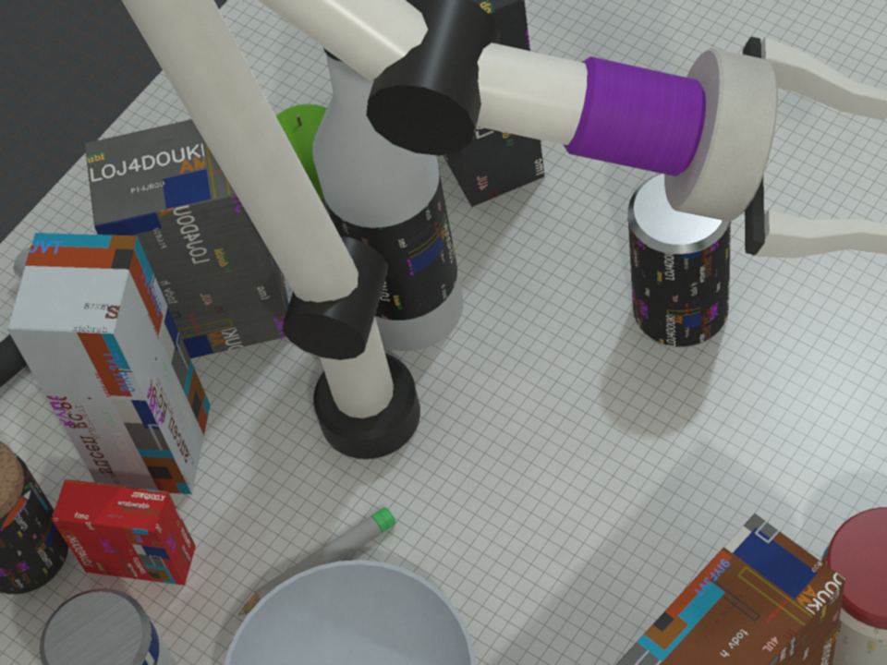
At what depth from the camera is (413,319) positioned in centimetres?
129.8

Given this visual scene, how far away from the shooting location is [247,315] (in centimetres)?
131.7

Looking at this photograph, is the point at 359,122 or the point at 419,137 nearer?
the point at 419,137

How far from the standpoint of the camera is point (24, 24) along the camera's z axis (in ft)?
8.19

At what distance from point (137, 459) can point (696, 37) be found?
53.7 cm

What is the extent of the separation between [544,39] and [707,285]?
1.017 feet

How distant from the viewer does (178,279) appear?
1.27 m

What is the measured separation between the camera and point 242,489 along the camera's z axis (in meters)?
1.29

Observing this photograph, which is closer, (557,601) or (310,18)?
(310,18)

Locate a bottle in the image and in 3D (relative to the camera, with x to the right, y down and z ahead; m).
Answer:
(389, 215), at (-0.034, -0.073, 1.196)

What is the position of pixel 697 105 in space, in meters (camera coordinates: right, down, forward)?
(0.121, -0.108, 0.910)

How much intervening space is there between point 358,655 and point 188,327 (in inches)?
10.37

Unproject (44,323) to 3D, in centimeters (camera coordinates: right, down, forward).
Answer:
(-23.5, -0.5, 112.5)

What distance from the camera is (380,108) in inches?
35.28

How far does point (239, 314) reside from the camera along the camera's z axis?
51.75 inches

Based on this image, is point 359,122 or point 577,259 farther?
point 577,259

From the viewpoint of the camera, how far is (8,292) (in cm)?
139.8

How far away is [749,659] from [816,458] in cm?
32.0
